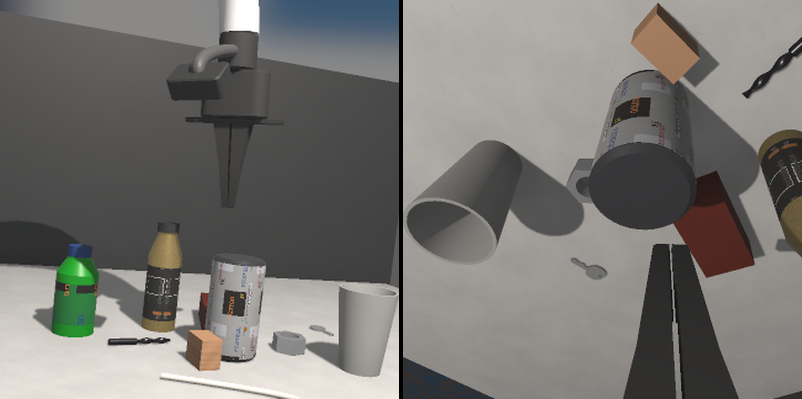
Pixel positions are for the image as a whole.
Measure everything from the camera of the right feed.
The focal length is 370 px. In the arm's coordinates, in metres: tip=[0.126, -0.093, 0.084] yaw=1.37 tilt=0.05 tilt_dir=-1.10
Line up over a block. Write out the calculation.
Block: pixel (664, 44)
Going straight down, the gripper lands at: (670, 170)
Offset right in the image ~ -0.005 m
Offset up in the image ~ 0.043 m
Image right, in the arm's axes = (cos(yaw), sin(yaw)) = (cos(1.37), sin(1.37)) = (0.199, 0.980)
Image up, in the arm's axes = (-sin(yaw), cos(yaw)) = (-0.980, 0.199)
Move = offset right * image right + offset up * image up = -0.005 * (0.199, 0.980) + 0.043 * (-0.980, 0.199) = (-0.043, 0.004) m
Target = tip + move = (0.126, -0.093) + (-0.043, 0.004) = (0.083, -0.089) m
Length of the move = sqrt((-0.043)**2 + 0.004**2) = 0.043 m
Lined up before moving (within 0.02 m)? 0.043 >= 0.02, so no
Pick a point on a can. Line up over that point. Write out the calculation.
Can: pixel (645, 154)
Going straight down, the gripper lands at: (670, 170)
Offset right in the image ~ -0.014 m
Offset up in the image ~ 0.010 m
Image right, in the arm's axes = (cos(yaw), sin(yaw)) = (cos(1.37), sin(1.37)) = (0.199, 0.980)
Image up, in the arm's axes = (-sin(yaw), cos(yaw)) = (-0.980, 0.199)
Move = offset right * image right + offset up * image up = -0.014 * (0.199, 0.980) + 0.010 * (-0.980, 0.199) = (-0.013, -0.012) m
Target = tip + move = (0.126, -0.093) + (-0.013, -0.012) = (0.113, -0.105) m
Length of the move = sqrt((-0.013)**2 + (-0.012)**2) = 0.018 m
Lined up before moving (within 0.02 m)? 0.018 < 0.02, so yes
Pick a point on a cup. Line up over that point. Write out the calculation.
Cup: pixel (473, 191)
Going straight down, the gripper lands at: (670, 170)
Offset right in the image ~ -0.147 m
Offset up in the image ~ -0.050 m
Image right, in the arm's axes = (cos(yaw), sin(yaw)) = (cos(1.37), sin(1.37)) = (0.199, 0.980)
Image up, in the arm's axes = (-sin(yaw), cos(yaw)) = (-0.980, 0.199)
Move = offset right * image right + offset up * image up = -0.147 * (0.199, 0.980) + (-0.050) * (-0.980, 0.199) = (0.020, -0.154) m
Target = tip + move = (0.126, -0.093) + (0.020, -0.154) = (0.146, -0.247) m
Length of the move = sqrt(0.020**2 + (-0.154)**2) = 0.155 m
Lined up before moving (within 0.02 m)? 0.155 >= 0.02, so no
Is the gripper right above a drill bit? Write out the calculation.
Drill bit: pixel (795, 50)
Going straight down, the gripper lands at: (670, 170)
Offset right in the image ~ 0.090 m
Offset up in the image ~ 0.032 m
Image right, in the arm's axes = (cos(yaw), sin(yaw)) = (cos(1.37), sin(1.37)) = (0.199, 0.980)
Image up, in the arm's axes = (-sin(yaw), cos(yaw)) = (-0.980, 0.199)
Move = offset right * image right + offset up * image up = 0.090 * (0.199, 0.980) + 0.032 * (-0.980, 0.199) = (-0.013, 0.095) m
Target = tip + move = (0.126, -0.093) + (-0.013, 0.095) = (0.113, 0.002) m
Length of the move = sqrt((-0.013)**2 + 0.095**2) = 0.096 m
Lined up (within 0.02 m)? 0.096 >= 0.02, so no
